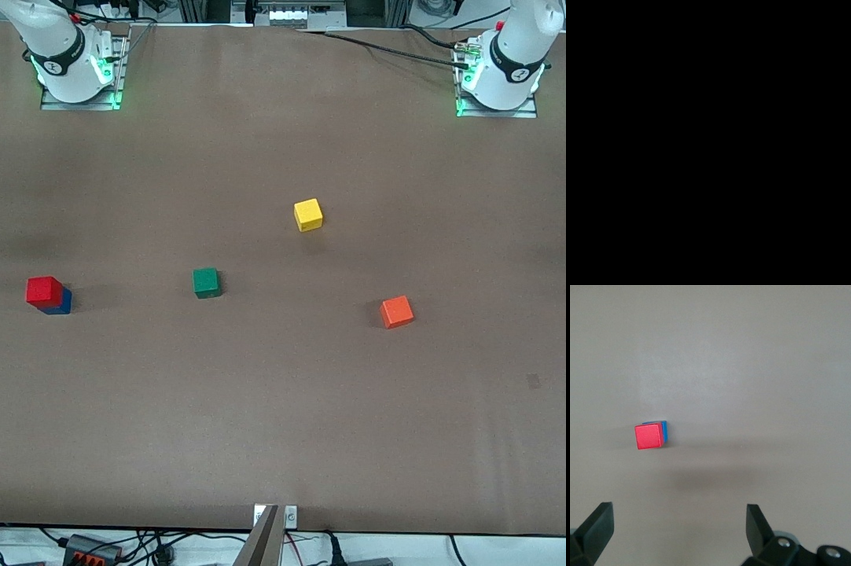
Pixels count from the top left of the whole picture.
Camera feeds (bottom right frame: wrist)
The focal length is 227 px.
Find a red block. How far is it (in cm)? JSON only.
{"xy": [649, 437], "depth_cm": 46.5}
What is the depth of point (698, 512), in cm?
58.2
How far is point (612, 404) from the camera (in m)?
0.556
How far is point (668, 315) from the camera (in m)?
0.534
